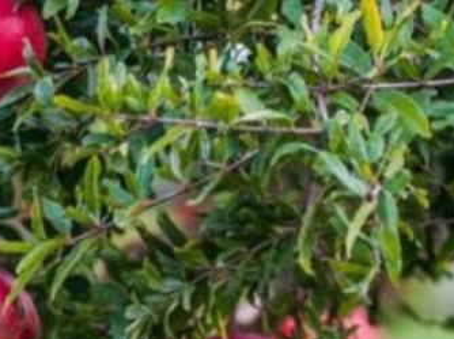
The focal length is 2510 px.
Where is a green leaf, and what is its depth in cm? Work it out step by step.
Location: (390, 236)
Edge pixels: (385, 191), (394, 281)
Apparent size = sqrt((394 - 385)^2 + (281 - 191)^2) = 90 px
Physical size ≈ 4.3 cm
Depth = focal length * physical size / apparent size = 2510 * 4.3 / 90 = 119.9 cm
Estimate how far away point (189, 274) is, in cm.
139.7
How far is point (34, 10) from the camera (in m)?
1.388
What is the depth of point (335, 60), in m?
1.258
